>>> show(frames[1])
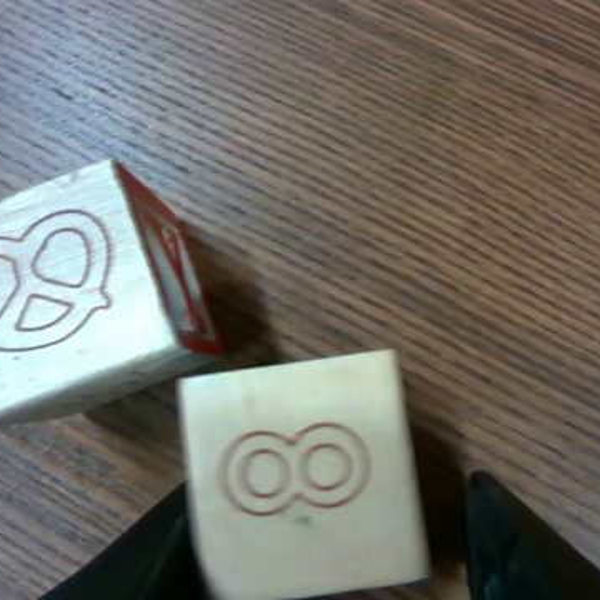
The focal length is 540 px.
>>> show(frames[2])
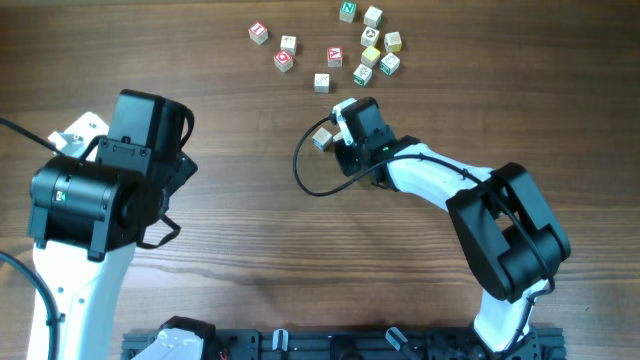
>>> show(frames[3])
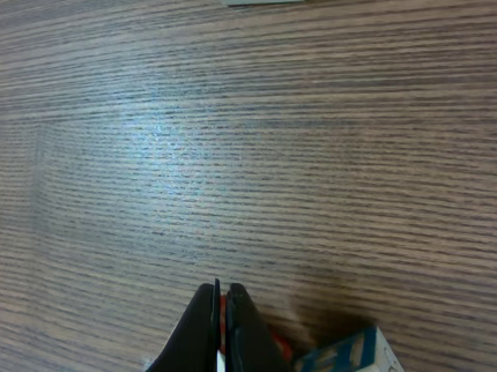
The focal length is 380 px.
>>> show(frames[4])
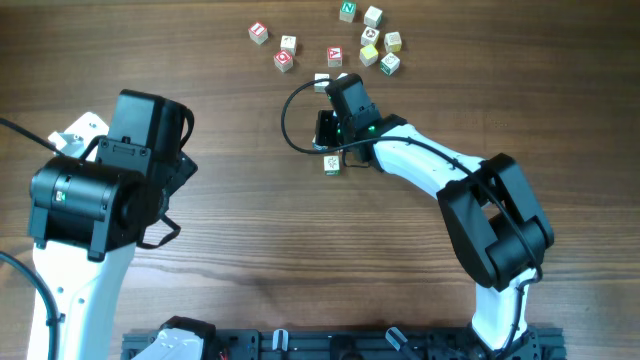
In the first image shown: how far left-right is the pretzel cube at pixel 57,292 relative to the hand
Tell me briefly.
Maybe 3.9 cm left.
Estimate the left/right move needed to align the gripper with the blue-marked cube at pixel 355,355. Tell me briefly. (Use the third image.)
About 3.5 cm right.
